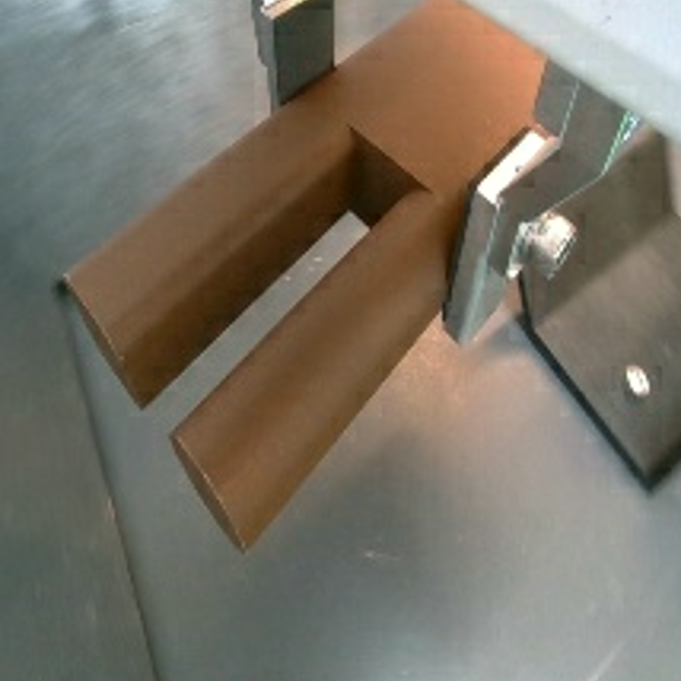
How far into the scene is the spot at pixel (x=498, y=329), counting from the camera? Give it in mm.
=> approx. 262mm
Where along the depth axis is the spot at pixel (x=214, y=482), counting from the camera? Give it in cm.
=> approx. 10.2cm
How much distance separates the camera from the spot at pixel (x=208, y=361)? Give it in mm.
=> approx. 253mm
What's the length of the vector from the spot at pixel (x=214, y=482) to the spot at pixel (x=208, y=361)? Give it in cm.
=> approx. 15.7cm
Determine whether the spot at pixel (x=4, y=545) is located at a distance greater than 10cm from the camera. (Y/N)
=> Y
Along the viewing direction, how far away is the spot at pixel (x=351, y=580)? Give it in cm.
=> approx. 20.8cm
